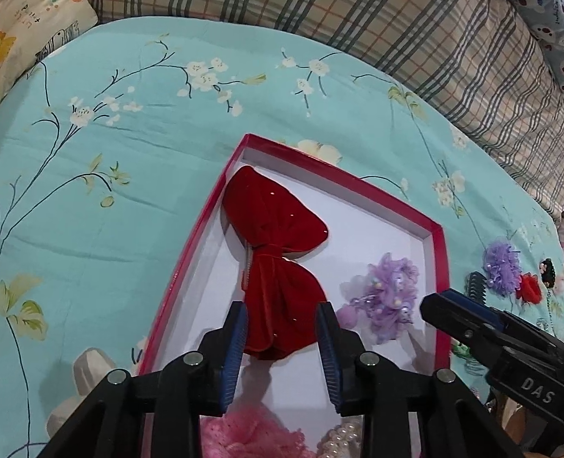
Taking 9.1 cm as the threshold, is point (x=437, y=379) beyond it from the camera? No
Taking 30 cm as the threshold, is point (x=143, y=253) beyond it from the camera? No
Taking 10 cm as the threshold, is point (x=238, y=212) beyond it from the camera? Yes
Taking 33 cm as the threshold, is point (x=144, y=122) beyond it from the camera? No
